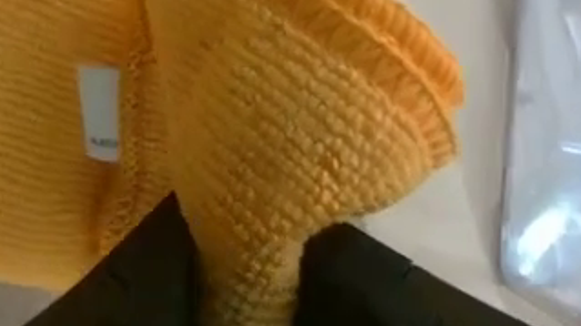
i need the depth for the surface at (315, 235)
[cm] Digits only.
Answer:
8.7
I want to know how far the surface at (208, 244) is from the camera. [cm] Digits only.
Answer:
8.4
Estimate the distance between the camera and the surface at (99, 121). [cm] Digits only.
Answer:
11.4
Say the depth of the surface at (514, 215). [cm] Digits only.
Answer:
25.0
